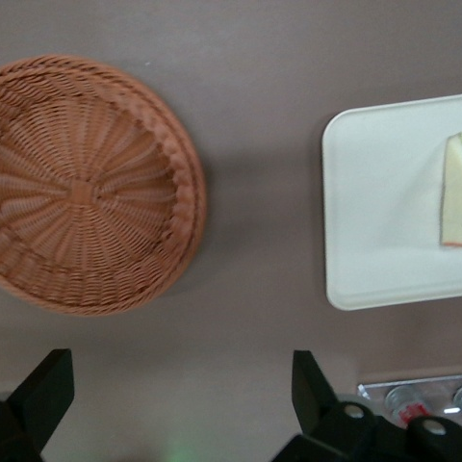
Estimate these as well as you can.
The distance from the camera to the round reddish-brown wicker basket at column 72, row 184 comes out to 0.447 meters.
To bring the tool in line with the round reddish-brown wicker basket, nudge it left.
The side-to-side move that centers the gripper on the cream tray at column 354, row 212 is 0.193 meters right.
The remaining forward travel before the fingers are even with the cream tray is 0.318 meters.
